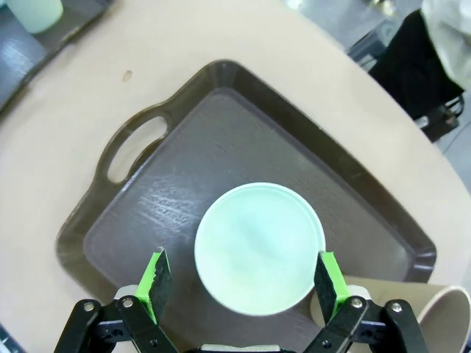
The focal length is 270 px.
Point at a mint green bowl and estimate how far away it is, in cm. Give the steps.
Position in the image: (259, 246)
Opposite edges: (237, 312), (279, 184)
Size in the image = sqrt((279 - 237)^2 + (312 - 184)^2) = 135 px
Real size ≈ 11.2 cm
Depth = focal length * real size / size in the image = 270 * 11.2 / 135 = 22.4 cm
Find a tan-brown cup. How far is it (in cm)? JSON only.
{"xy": [433, 312], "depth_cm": 16.4}
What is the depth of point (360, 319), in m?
0.082
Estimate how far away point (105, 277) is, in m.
0.239
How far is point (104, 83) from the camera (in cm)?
27.2
